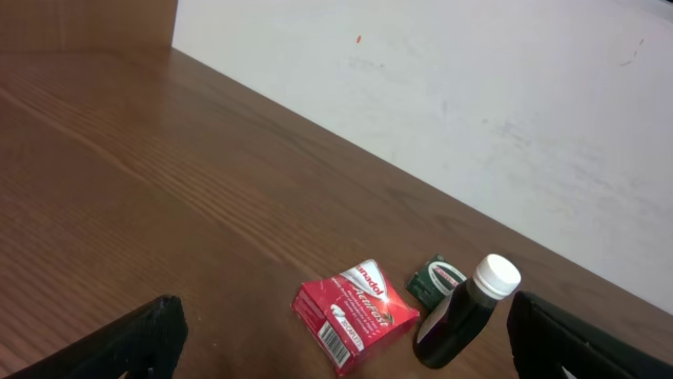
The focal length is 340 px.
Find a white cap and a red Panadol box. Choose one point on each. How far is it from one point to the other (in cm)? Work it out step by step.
White cap: at (496, 277), depth ~ 25.6 cm
Red Panadol box: at (351, 308), depth ~ 27.1 cm
Difference in the image plane ~ 11.3 cm
Depth difference = 27.1 - 25.6 = 1.5 cm
Straight-line distance = sqrt(difference in the image plane**2 + depth difference**2) = sqrt(11.3**2 + 1.5**2) = 11.4 cm
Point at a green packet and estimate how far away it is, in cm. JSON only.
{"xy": [437, 278], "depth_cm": 36.3}
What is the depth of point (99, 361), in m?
0.063
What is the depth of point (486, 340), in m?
0.355
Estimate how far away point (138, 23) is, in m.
0.616
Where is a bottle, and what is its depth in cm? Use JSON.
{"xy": [456, 320], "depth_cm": 27.4}
